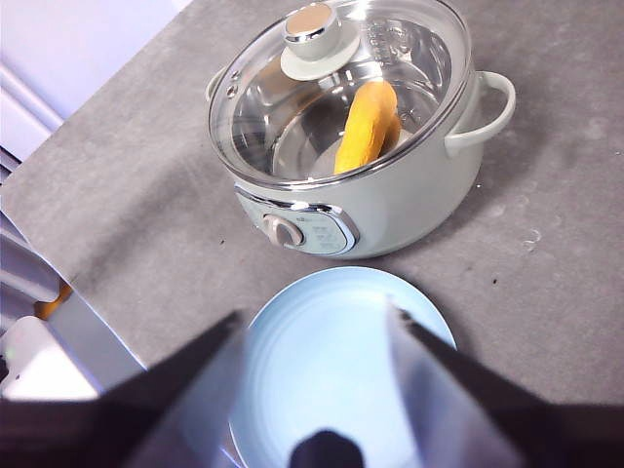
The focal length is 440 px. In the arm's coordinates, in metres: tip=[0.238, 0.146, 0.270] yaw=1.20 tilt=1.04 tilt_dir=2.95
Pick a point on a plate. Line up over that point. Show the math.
Plate: pixel (319, 372)
Spot straight below the gripper: (414, 463)
Gap right in the picture ≈ -0.075 m
Gap up in the picture ≈ 0.073 m
Picture right, in the arm's axes = (cos(yaw), sin(yaw)) = (cos(1.20), sin(1.20)) = (0.362, 0.932)
Picture up, in the arm's axes = (-sin(yaw), cos(yaw)) = (-0.932, 0.362)
Move = gap right * picture right + gap up * picture up = -0.075 * (0.362, 0.932) + 0.073 * (-0.932, 0.362) = (-0.095, -0.043) m
Goal = tip + move = (0.238, 0.146) + (-0.095, -0.043) = (0.143, 0.103) m
Length of the move = sqrt((-0.095)^2 + (-0.043)^2) = 0.104 m
Lined up already (within 0.02 m)? 0.104 >= 0.02, so no
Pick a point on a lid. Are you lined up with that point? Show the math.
Lid: pixel (283, 99)
Spot straight below the gripper: (414, 463)
Gap right in the picture ≈ -0.090 m
Gap up in the picture ≈ 0.342 m
Picture right, in the arm's axes = (cos(yaw), sin(yaw)) = (cos(1.20), sin(1.20)) = (0.362, 0.932)
Picture up, in the arm's axes = (-sin(yaw), cos(yaw)) = (-0.932, 0.362)
Move = gap right * picture right + gap up * picture up = -0.090 * (0.362, 0.932) + 0.342 * (-0.932, 0.362) = (-0.351, 0.040) m
Goal = tip + move = (0.238, 0.146) + (-0.351, 0.040) = (-0.113, 0.186) m
Length of the move = sqrt((-0.351)^2 + 0.040^2) = 0.353 m
Lined up (within 0.02 m)? 0.353 >= 0.02, so no
